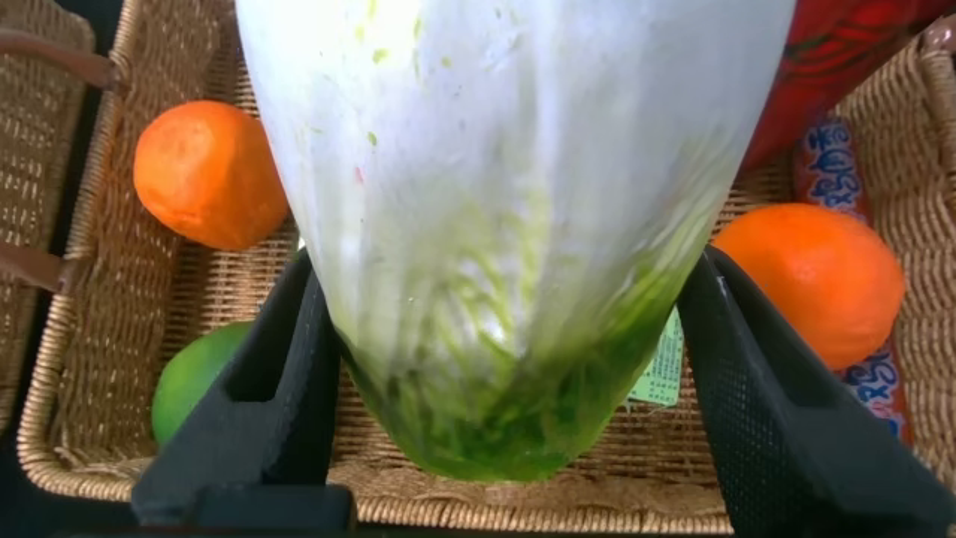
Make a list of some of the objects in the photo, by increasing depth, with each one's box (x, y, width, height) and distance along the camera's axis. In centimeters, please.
red snack bag: [742, 0, 214, 170], 17.1 cm
orange fruit: [713, 203, 192, 168], 18.9 cm
green fruit: [151, 321, 101, 124], 21.1 cm
orange fruit: [133, 100, 155, 150], 22.4 cm
green card: [629, 308, 55, 98], 22.8 cm
red snack bag: [793, 118, 120, 327], 24.3 cm
wicker basket: [18, 0, 938, 532], 26.5 cm

